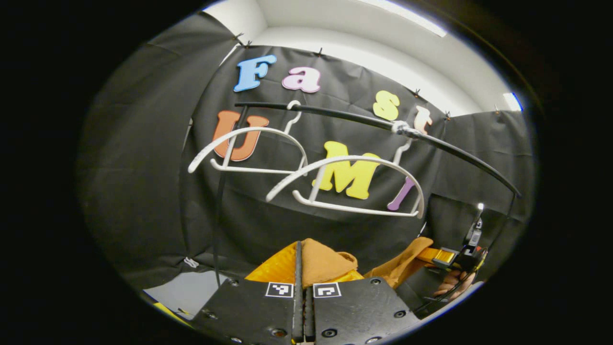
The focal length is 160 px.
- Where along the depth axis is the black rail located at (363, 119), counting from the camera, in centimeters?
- Approx. 23.7 centimetres.
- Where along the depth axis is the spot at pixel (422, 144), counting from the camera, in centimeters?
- Approx. 70.6 centimetres.
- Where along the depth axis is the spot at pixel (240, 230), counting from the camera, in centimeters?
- Approx. 76.3 centimetres.
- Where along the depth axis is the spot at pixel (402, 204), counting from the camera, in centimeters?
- Approx. 78.3 centimetres.
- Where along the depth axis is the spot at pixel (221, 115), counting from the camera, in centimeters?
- Approx. 65.4 centimetres.
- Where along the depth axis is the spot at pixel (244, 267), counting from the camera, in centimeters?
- Approx. 81.4 centimetres.
